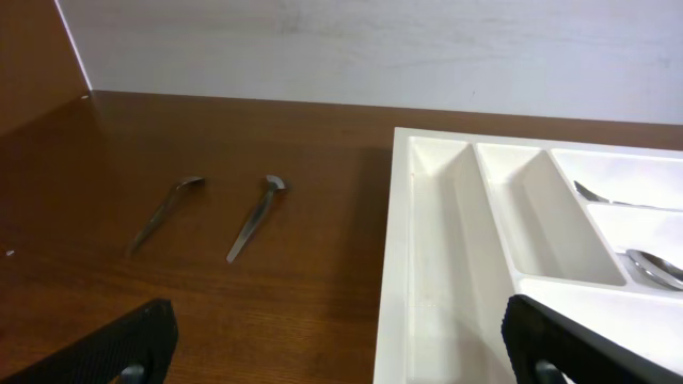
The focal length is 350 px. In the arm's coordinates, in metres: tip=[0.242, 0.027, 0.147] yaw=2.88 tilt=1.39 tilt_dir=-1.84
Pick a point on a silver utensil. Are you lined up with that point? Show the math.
Silver utensil: at (193, 180)
Where the gripper would land if lowered vertically: below the image
Error right in the image: about -0.179 m
Error up in the image: about 0.289 m
Image right, in the arm's axes = (cos(yaw), sin(yaw)) = (cos(2.88), sin(2.88)) = (-0.966, 0.259)
Image up, in the arm's axes = (-sin(yaw), cos(yaw)) = (-0.259, -0.966)
Move = error right * image right + error up * image up = -0.179 * (-0.966, 0.259) + 0.289 * (-0.259, -0.966) = (0.098, -0.326) m
New position = tip + move = (0.242, 0.027) + (0.098, -0.326) = (0.340, -0.299) m
Length of the move = sqrt(0.098^2 + (-0.326)^2) = 0.340 m
Lined up (within 0.02 m)? 0.340 >= 0.02, so no
